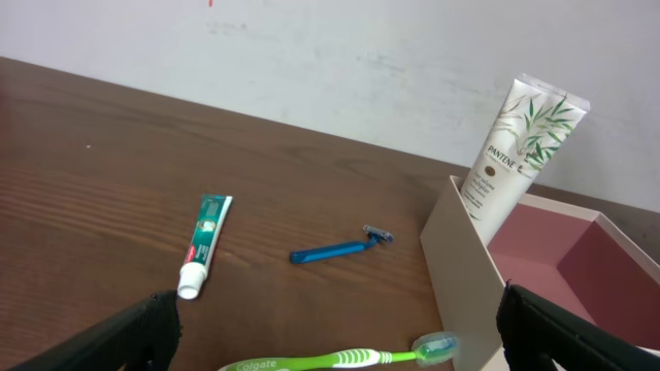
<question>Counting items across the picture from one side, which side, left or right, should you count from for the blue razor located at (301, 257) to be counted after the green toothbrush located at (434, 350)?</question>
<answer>right</answer>
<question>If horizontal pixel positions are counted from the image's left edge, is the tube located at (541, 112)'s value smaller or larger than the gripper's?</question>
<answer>larger</answer>
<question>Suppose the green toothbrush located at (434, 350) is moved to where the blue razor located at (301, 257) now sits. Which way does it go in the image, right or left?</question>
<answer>left</answer>
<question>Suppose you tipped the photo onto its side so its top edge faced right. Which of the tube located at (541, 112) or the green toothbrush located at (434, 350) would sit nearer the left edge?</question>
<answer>the green toothbrush</answer>
